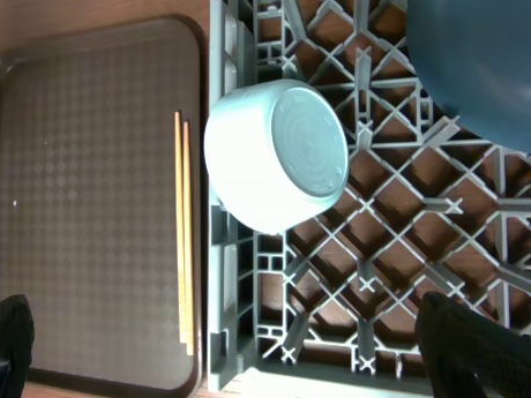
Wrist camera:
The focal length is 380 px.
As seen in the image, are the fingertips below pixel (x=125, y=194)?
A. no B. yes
B.
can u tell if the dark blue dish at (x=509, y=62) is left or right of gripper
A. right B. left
A.
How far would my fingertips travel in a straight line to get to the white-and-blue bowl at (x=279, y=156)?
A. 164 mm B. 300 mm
A.
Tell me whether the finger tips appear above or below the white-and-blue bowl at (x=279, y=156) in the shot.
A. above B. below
B.
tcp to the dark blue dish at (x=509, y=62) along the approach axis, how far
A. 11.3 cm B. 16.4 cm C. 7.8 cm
B.
